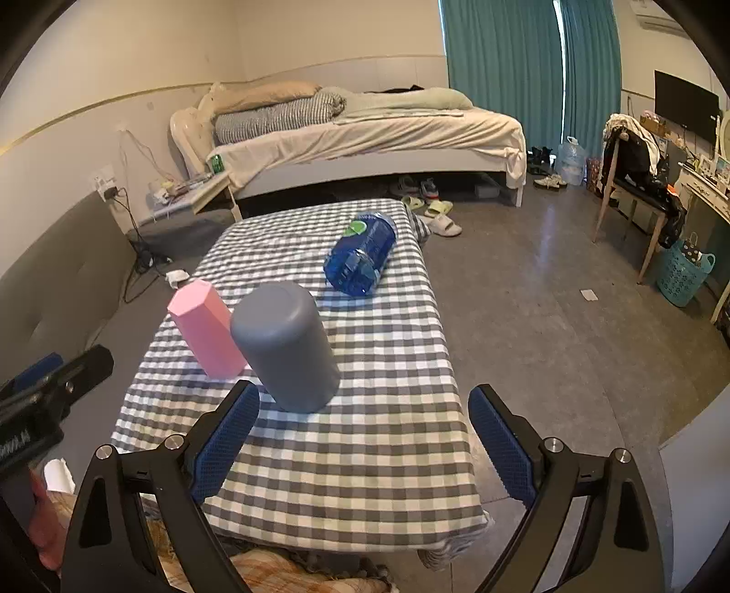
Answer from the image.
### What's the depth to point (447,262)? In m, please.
It's roughly 1.24 m from the lens.

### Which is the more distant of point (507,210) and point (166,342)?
point (507,210)

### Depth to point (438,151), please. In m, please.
Point (438,151) sits about 1.43 m away.

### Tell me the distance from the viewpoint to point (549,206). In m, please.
Maybe 1.64 m.

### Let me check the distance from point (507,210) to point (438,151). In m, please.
About 0.60 m apart.

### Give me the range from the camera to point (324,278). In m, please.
About 0.39 m from the camera.

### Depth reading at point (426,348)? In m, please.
Looks like 0.28 m.

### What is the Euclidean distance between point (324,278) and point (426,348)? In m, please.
I'd say 0.18 m.

